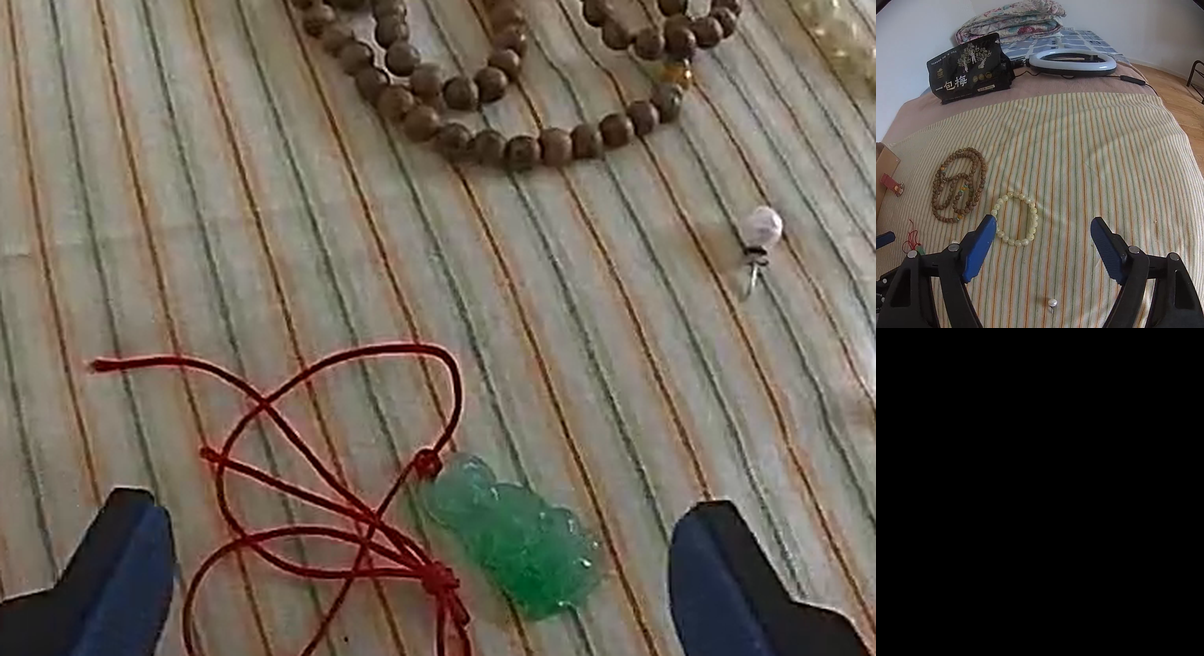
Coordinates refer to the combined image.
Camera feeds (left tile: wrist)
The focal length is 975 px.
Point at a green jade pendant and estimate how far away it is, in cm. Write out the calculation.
Location: (514, 544)
Edge pixels: (444, 469), (584, 602)
Size in the image = √((584 − 444)² + (602 − 469)²) = 193 px
Physical size ≈ 3.1 cm
Distance from the camera = focal length × physical size / size in the image = 975 × 3.1 / 193 = 15.7 cm
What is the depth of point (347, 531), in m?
0.146
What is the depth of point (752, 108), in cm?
19.3
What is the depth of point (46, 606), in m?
0.089
